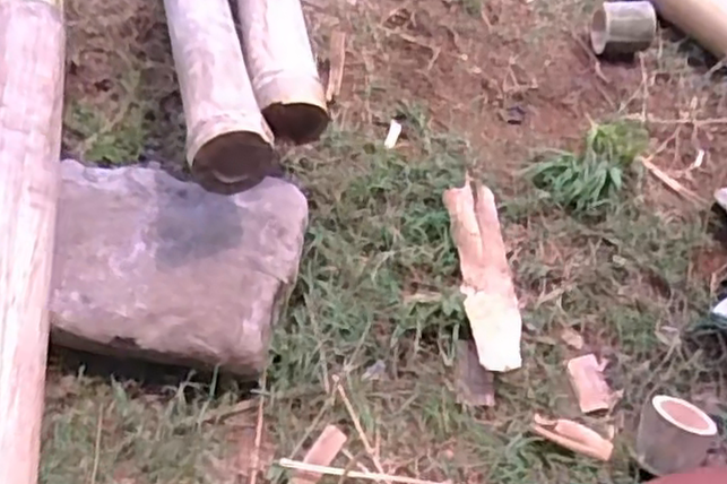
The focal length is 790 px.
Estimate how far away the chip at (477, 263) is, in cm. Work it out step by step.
Edges: (466, 178), (510, 371)
Actual span ≈ 20.3 cm
Span in the image = √((510 − 466)² + (371 − 178)²) = 198 px
Distance = focal length × actual span ÷ span in the image = 790 × 20.3 ÷ 198 = 81.0 cm
